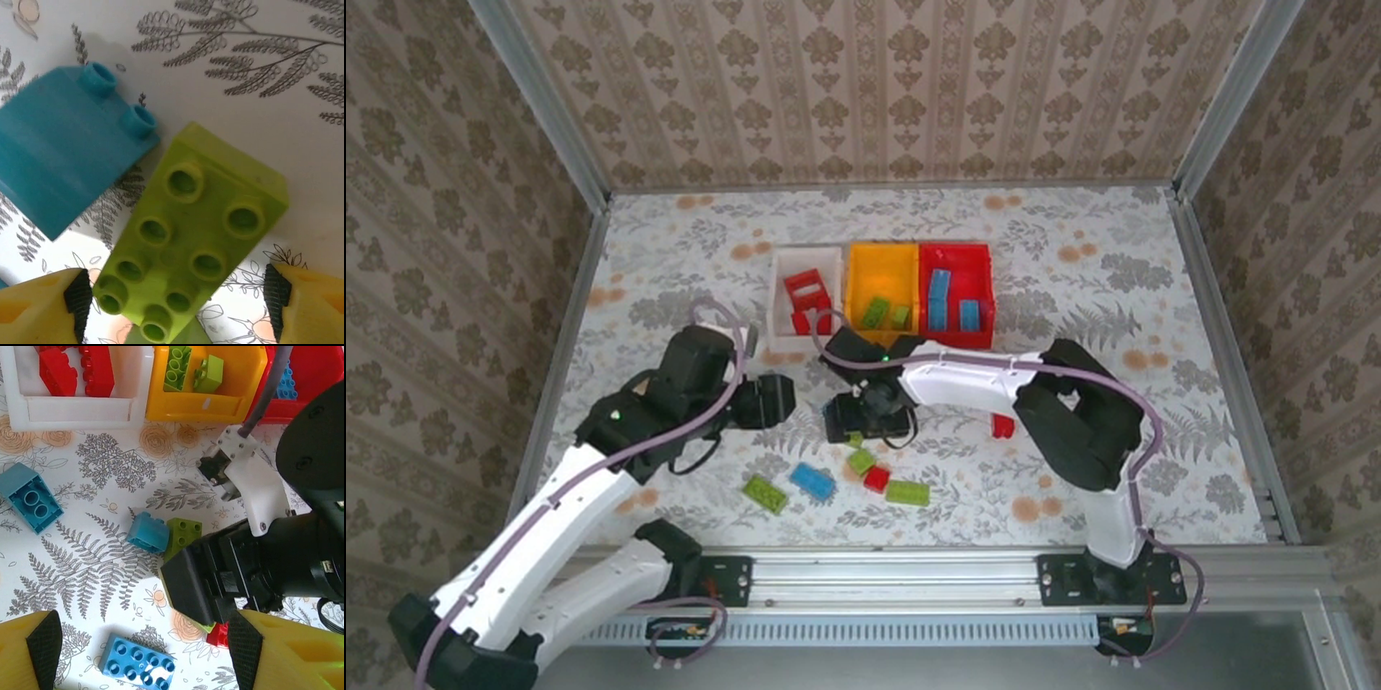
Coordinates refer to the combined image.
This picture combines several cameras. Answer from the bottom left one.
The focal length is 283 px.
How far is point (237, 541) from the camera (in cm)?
18.5
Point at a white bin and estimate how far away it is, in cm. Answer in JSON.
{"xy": [72, 409], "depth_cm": 24.6}
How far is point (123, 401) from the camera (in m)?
0.258
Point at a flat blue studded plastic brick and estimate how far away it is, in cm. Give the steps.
Pixel: (138, 662)
Opposite edges: (103, 652), (172, 675)
Apparent size = sqrt((172 - 103)^2 + (675 - 652)^2) = 73 px
Real size ≈ 6.6 cm
Depth = focal length * real size / apparent size = 283 * 6.6 / 73 = 25.6 cm
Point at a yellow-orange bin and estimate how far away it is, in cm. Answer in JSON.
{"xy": [195, 407], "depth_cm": 29.3}
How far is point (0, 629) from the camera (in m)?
0.076
